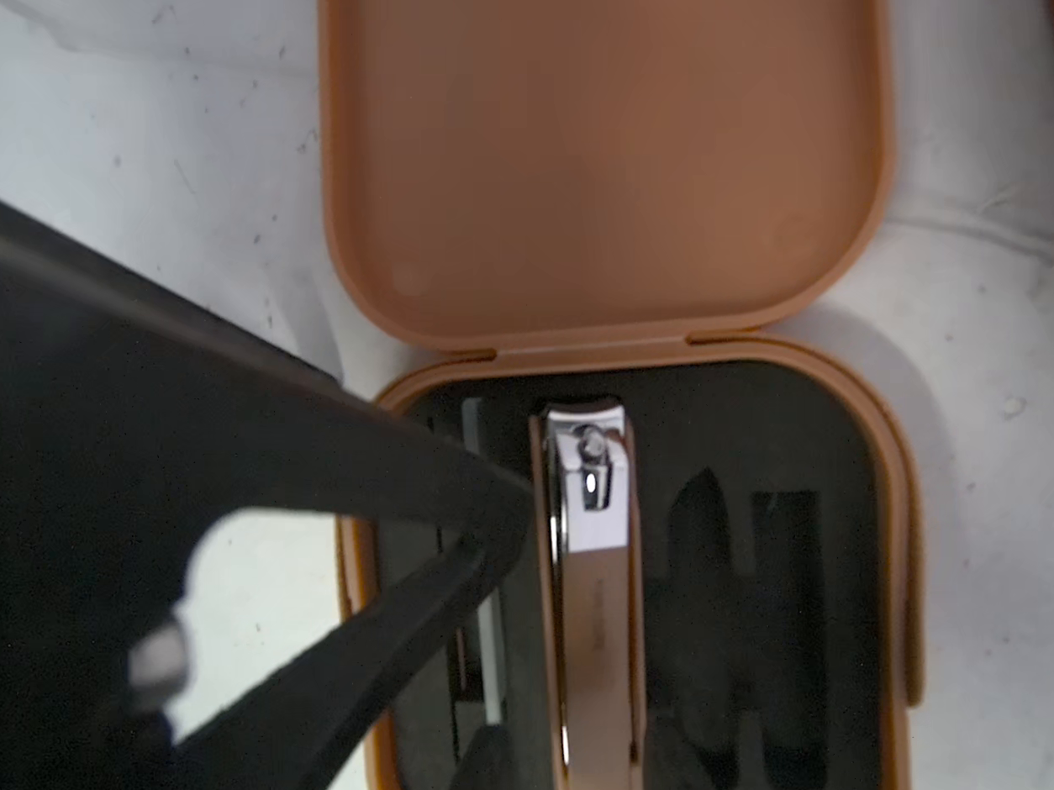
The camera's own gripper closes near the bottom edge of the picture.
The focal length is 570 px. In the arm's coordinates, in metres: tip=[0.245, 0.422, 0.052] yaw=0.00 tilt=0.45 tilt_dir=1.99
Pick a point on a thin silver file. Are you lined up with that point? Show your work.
Thin silver file: at (493, 637)
Where the gripper would land: (585, 721)
Gap right in the picture ≈ -0.019 m
Gap up in the picture ≈ 0.012 m
Picture right, in the arm's axes = (cos(yaw), sin(yaw)) = (cos(0.00), sin(0.00)) = (1.000, 0.000)
Picture up, in the arm's axes = (-sin(yaw), cos(yaw)) = (0.000, 1.000)
Move = gap right × picture right + gap up × picture up = -0.019 × (1.000, 0.000) + 0.012 × (0.000, 1.000) = (-0.019, 0.012) m
Goal = tip + move = (0.245, 0.422) + (-0.019, 0.012) = (0.226, 0.434) m
Length of the move = √((-0.019)² + 0.012²) = 0.022 m
Lined up (within 0.02 m)? 0.022 ≥ 0.02, so no
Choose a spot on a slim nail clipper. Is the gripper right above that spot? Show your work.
Slim nail clipper: at (593, 603)
Where the gripper would land: (585, 721)
Gap right in the picture ≈ 0.002 m
Gap up in the picture ≈ 0.021 m
Picture right, in the arm's axes = (cos(yaw), sin(yaw)) = (cos(0.00), sin(0.00)) = (1.000, 0.000)
Picture up, in the arm's axes = (-sin(yaw), cos(yaw)) = (0.000, 1.000)
Move = gap right × picture right + gap up × picture up = 0.002 × (1.000, 0.000) + 0.021 × (0.000, 1.000) = (0.002, 0.021) m
Goal = tip + move = (0.245, 0.422) + (0.002, 0.021) = (0.247, 0.443) m
Length of the move = √(0.002² + 0.021²) = 0.021 m
Lined up (within 0.02 m)? 0.021 ≥ 0.02, so no
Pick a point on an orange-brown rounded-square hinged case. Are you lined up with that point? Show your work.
Orange-brown rounded-square hinged case: at (898, 603)
Where the gripper would land: (585, 721)
Gap right in the picture ≈ 0.056 m
Gap up in the picture ≈ 0.022 m
Picture right, in the arm's axes = (cos(yaw), sin(yaw)) = (cos(0.00), sin(0.00)) = (1.000, 0.000)
Picture up, in the arm's axes = (-sin(yaw), cos(yaw)) = (0.000, 1.000)
Move = gap right × picture right + gap up × picture up = 0.056 × (1.000, 0.000) + 0.022 × (0.000, 1.000) = (0.056, 0.022) m
Goal = tip + move = (0.245, 0.422) + (0.056, 0.022) = (0.301, 0.444) m
Length of the move = √(0.056² + 0.022²) = 0.060 m
Lined up (within 0.02 m)? 0.060 ≥ 0.02, so no
